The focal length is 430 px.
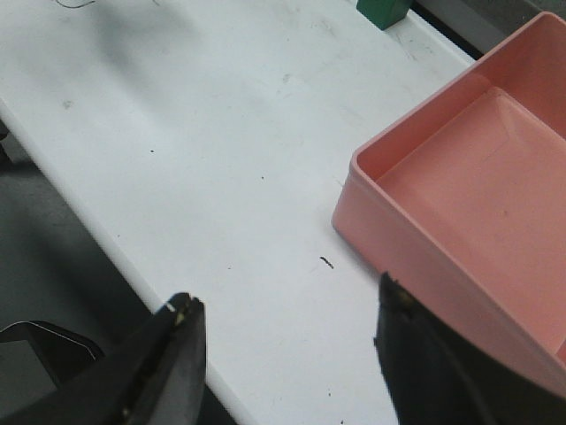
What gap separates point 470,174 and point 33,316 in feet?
3.213

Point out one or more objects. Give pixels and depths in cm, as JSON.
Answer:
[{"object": "pink bin", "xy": [460, 196], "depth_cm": 44.2}]

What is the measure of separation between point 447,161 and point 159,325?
0.426m

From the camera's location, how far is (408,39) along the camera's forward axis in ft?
1.798

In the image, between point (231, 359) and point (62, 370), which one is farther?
point (62, 370)

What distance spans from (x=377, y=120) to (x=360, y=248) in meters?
0.163

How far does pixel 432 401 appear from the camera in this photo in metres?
0.078

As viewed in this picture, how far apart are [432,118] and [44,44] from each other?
39.5cm

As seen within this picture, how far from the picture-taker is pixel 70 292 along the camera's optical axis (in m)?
1.039

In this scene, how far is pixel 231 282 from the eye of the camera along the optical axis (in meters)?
0.366

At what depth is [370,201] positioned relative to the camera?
12.90 inches

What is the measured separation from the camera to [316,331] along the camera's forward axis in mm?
358

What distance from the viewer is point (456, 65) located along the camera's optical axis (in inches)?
21.25

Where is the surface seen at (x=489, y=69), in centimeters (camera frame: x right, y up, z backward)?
(20.6, 13.1, -43.3)

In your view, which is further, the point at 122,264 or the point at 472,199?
the point at 472,199

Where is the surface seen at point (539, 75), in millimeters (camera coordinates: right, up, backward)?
(286, 140, -485)

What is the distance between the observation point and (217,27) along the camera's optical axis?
0.503 meters

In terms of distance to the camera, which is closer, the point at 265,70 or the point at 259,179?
the point at 259,179
